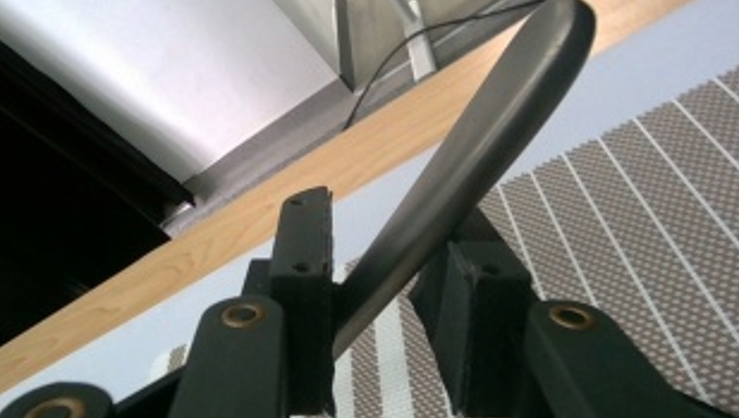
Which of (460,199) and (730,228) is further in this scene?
(730,228)

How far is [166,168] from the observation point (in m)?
1.955

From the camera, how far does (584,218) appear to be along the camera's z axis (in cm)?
17.5

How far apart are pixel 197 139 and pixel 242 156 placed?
0.578ft

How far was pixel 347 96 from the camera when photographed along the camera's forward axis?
1746mm

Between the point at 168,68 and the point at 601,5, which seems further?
the point at 168,68

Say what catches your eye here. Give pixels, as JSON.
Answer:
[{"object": "grey table knife", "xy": [460, 158]}]

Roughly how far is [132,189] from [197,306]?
5.768 ft

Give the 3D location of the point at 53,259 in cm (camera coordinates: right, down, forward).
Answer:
(-90.5, 14.4, 142.1)

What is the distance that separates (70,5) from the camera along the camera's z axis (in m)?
1.497

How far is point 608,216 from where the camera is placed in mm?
170

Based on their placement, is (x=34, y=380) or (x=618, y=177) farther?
(x=34, y=380)

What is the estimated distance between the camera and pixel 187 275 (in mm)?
351

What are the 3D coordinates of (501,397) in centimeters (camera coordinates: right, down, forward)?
(2.0, 2.9, 8.2)

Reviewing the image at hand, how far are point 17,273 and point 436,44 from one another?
1.410 metres

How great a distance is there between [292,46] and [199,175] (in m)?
0.663

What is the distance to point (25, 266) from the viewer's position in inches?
55.00

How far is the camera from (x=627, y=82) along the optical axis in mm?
201
